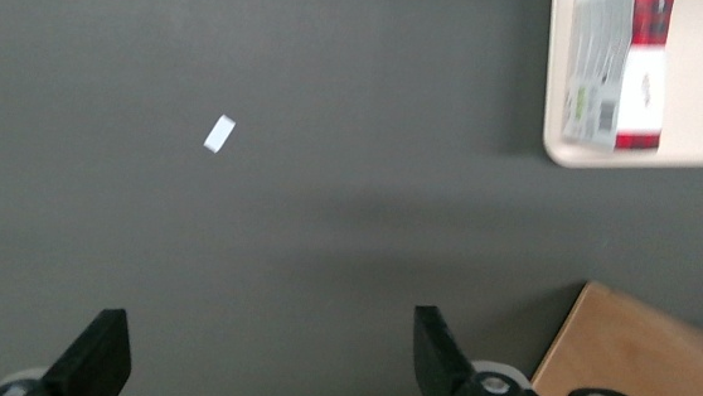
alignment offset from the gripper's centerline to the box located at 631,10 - 30 centimetres right, then 13 centimetres up
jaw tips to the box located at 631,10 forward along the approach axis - 28 centimetres
